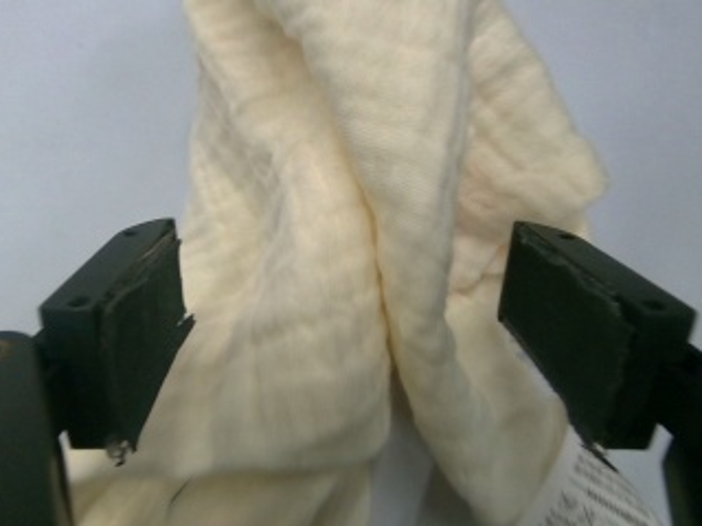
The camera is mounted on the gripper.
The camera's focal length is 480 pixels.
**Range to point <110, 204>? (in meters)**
0.146

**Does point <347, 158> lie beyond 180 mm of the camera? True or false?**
false

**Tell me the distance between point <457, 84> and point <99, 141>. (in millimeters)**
116

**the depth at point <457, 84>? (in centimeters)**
10.6

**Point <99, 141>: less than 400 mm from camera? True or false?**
true

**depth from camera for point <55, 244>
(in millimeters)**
141

